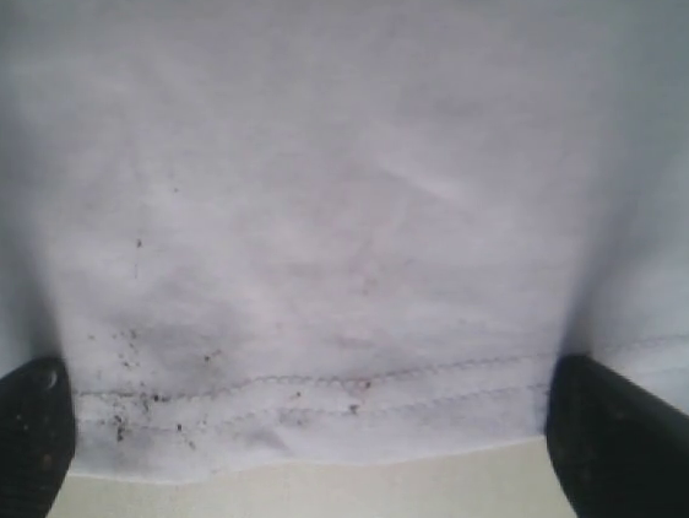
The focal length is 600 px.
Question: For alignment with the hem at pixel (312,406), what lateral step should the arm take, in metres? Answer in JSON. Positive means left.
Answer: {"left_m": 0.001}

